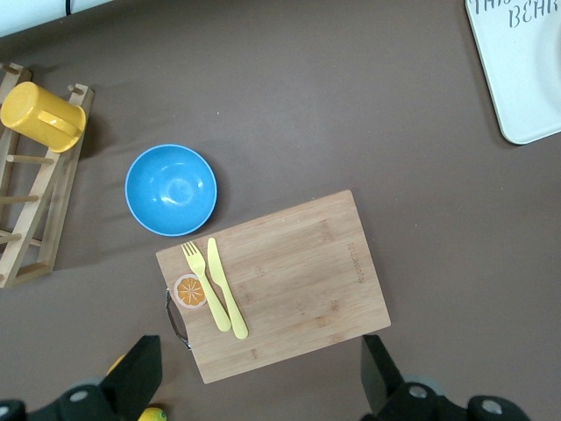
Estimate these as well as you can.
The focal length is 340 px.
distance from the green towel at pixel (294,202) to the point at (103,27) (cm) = Not in this picture.
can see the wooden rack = Yep.
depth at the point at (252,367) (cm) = 56.1
